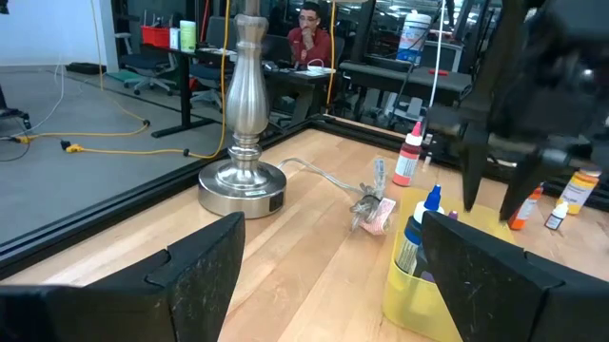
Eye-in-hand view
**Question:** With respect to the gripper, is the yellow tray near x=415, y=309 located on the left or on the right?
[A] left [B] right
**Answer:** [B]

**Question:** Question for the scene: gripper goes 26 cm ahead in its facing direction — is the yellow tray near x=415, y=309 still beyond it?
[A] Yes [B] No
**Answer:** [B]

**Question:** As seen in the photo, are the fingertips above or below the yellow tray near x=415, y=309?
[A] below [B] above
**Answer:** [B]

